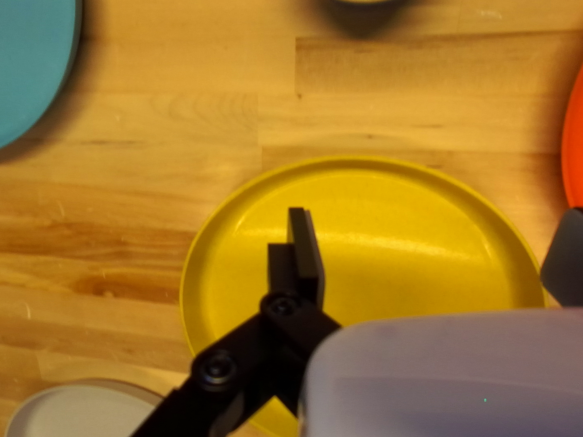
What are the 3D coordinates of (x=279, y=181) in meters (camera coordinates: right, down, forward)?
(-0.009, -0.026, 0.300)

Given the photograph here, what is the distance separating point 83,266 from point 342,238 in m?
0.221

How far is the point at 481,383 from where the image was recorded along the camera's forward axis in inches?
2.70

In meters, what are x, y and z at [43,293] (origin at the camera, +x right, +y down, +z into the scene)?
(-0.225, 0.068, 0.371)

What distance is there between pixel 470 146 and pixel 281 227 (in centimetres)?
13.3

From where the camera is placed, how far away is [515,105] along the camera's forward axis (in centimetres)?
26.8

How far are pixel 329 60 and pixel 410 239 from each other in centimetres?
13.0

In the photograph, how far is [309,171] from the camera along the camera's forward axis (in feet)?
0.970

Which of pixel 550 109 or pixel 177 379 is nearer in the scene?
pixel 550 109

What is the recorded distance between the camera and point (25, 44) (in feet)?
0.975

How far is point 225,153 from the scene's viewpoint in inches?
11.97

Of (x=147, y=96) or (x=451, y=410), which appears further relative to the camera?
(x=147, y=96)

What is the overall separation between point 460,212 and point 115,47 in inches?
10.21

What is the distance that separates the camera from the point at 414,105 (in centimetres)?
27.6

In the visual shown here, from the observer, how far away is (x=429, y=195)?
0.290 m

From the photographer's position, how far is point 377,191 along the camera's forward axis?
0.965ft

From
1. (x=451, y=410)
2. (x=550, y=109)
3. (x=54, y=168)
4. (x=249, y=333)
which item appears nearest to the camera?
(x=451, y=410)

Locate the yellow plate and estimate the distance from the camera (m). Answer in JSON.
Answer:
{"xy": [385, 267], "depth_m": 0.311}
